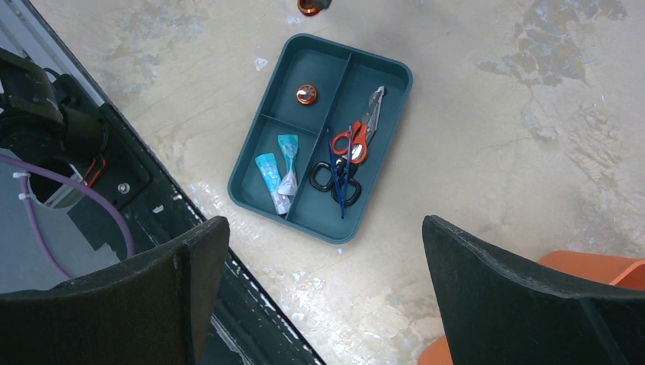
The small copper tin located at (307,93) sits 15.6 inches from the camera.
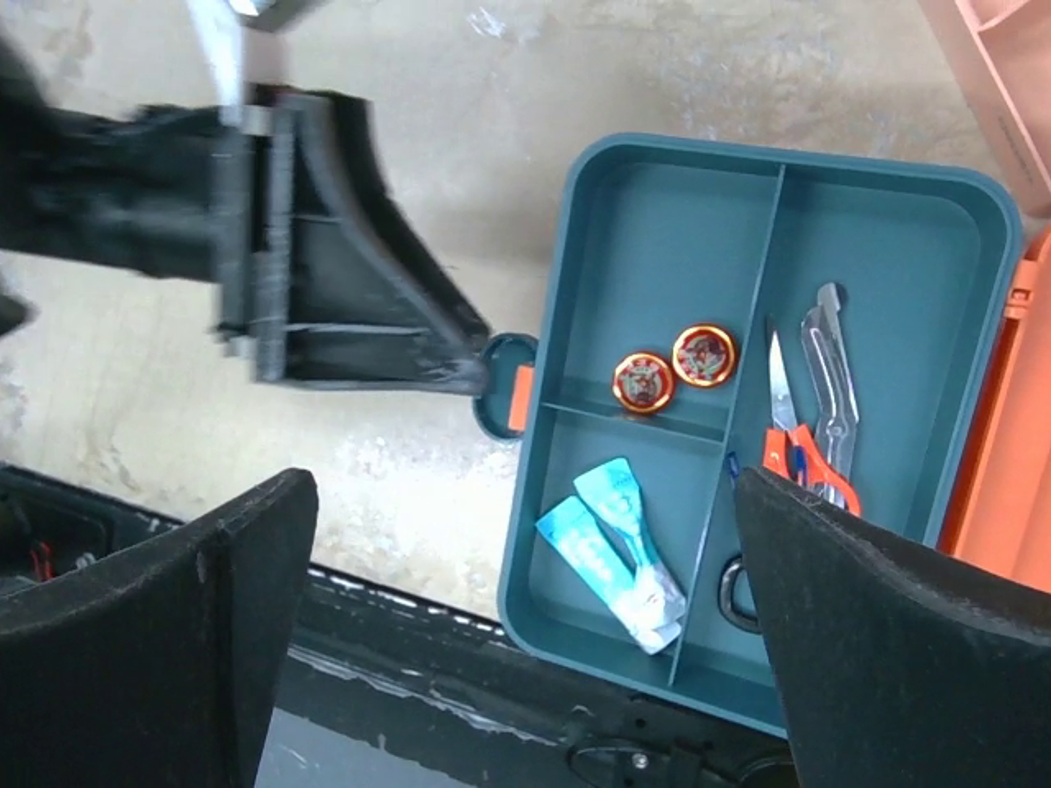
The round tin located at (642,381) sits 11.5 inches from the camera.
